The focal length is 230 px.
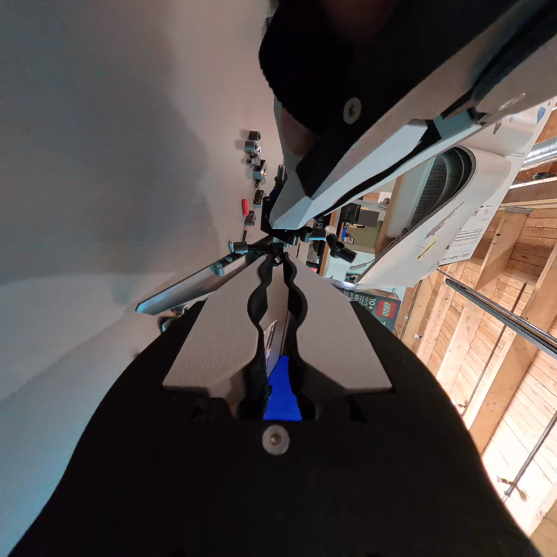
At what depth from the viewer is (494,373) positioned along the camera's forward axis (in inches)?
124.67

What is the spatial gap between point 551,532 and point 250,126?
13.527 ft

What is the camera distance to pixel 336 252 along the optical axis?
0.474 feet

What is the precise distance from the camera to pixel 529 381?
2.960 m

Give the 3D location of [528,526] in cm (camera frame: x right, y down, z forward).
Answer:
(247.0, 245.8, 231.2)

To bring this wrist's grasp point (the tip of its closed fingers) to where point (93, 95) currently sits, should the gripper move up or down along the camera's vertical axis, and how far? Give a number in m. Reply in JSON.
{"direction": "up", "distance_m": 0.052}

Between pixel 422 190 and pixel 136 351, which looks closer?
pixel 136 351

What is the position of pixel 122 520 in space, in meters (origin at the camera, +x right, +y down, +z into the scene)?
(-0.026, 0.041, 0.039)

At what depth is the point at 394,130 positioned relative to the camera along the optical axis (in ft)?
0.207

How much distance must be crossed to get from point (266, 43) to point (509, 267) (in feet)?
17.106

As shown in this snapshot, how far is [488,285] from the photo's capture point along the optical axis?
3.973 meters

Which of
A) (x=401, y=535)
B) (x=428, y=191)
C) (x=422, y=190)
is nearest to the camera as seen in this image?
(x=401, y=535)

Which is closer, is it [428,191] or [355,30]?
[355,30]

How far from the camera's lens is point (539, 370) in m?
2.862

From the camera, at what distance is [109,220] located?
0.332 feet

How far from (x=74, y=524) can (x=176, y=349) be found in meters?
0.040

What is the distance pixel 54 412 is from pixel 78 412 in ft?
0.039

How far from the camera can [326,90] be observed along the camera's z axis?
0.222ft

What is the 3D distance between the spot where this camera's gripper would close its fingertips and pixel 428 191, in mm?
300

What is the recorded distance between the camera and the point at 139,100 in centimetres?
10.1

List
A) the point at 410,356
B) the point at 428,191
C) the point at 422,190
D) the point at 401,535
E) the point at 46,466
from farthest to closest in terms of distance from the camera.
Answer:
the point at 428,191 → the point at 422,190 → the point at 46,466 → the point at 410,356 → the point at 401,535

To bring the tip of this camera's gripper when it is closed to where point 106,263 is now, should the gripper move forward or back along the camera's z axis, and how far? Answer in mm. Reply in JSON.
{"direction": "back", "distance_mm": 48}

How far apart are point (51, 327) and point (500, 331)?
508.4 cm

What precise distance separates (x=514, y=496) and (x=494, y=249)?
10.959ft

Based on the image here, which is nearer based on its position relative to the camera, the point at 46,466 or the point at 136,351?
the point at 46,466

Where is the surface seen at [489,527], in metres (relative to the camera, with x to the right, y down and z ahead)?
(0.036, 0.043, 0.040)

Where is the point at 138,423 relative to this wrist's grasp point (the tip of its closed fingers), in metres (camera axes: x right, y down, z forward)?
(-0.034, 0.049, -0.097)
